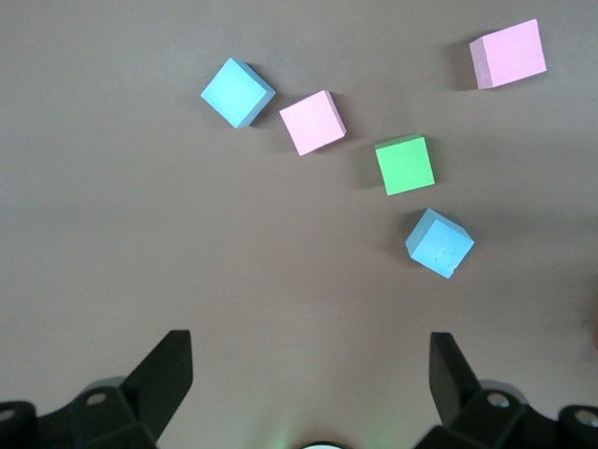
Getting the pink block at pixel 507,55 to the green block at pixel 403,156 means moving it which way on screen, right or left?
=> left
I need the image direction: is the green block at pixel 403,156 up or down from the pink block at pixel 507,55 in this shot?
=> down
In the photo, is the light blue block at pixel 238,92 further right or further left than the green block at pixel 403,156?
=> left
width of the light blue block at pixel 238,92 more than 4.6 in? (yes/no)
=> No
